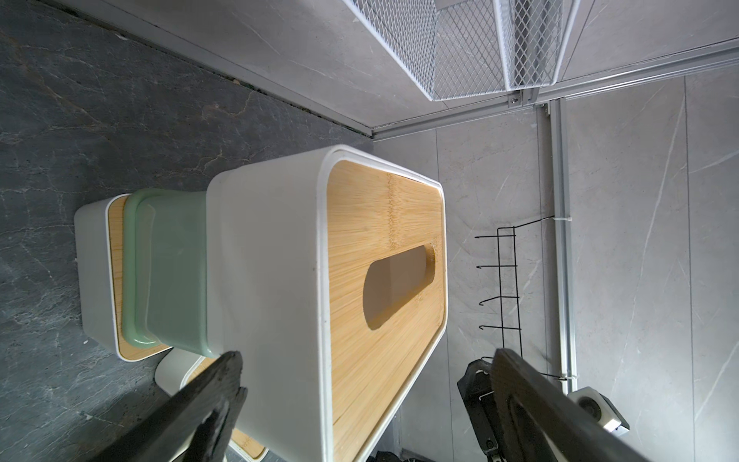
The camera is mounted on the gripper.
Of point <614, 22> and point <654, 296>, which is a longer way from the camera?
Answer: point <654, 296>
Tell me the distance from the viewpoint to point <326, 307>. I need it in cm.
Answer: 11.2cm
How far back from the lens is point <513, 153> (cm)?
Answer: 67.4cm
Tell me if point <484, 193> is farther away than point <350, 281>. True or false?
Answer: true
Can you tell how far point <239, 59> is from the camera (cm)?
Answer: 40.6cm
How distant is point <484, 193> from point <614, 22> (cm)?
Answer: 38.9cm
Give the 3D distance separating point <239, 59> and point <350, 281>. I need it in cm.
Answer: 43.2cm
